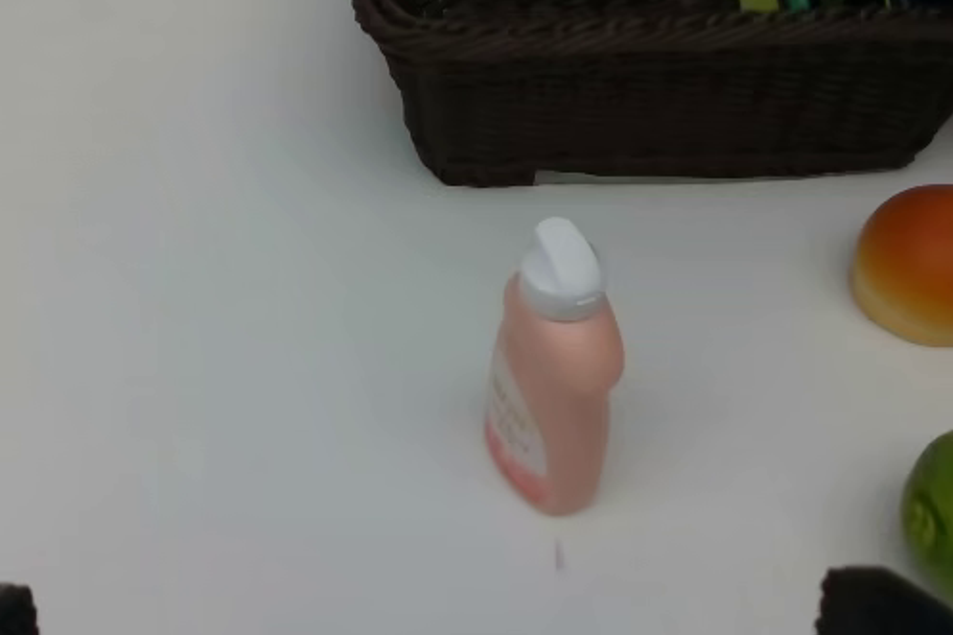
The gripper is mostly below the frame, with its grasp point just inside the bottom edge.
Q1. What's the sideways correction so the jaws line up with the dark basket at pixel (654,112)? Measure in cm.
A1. right: 11.0 centimetres

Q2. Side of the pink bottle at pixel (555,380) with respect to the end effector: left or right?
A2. right

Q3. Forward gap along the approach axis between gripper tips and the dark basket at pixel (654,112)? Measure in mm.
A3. approx. 397 millimetres

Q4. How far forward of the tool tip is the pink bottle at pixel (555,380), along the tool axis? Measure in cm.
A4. approx. 23.0 centimetres

